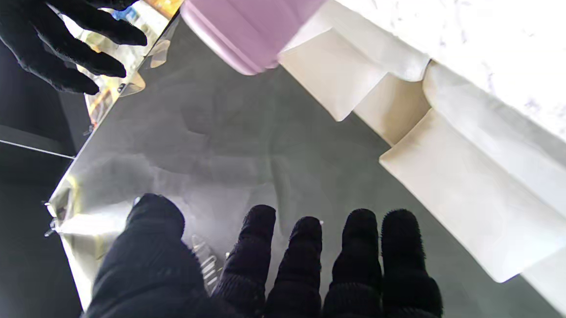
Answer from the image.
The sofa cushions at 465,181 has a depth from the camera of 497 mm.
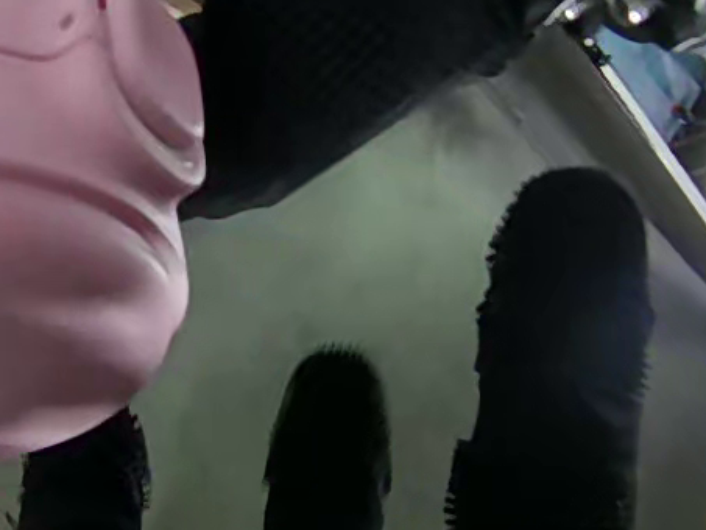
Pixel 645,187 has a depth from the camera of 1432 mm.
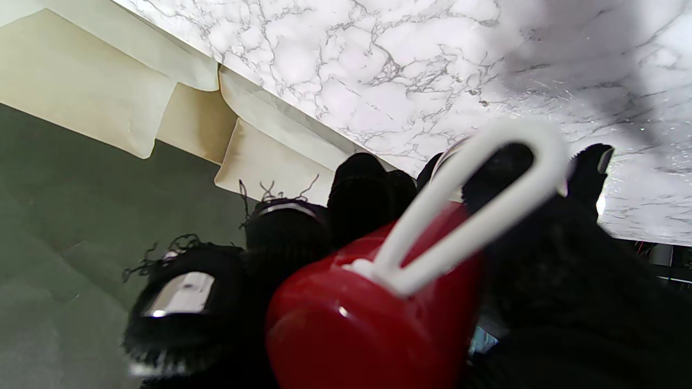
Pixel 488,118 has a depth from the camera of 381 mm.
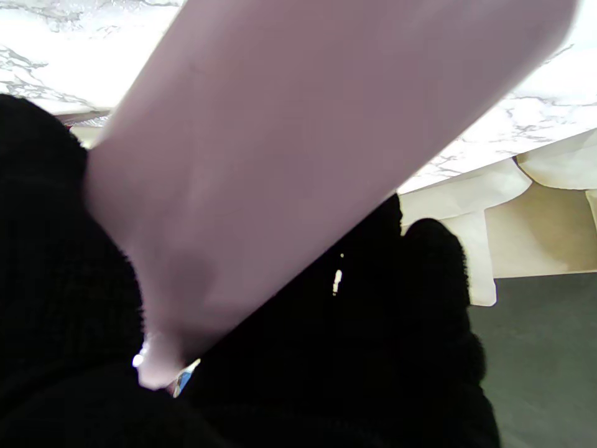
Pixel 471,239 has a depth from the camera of 561 mm.
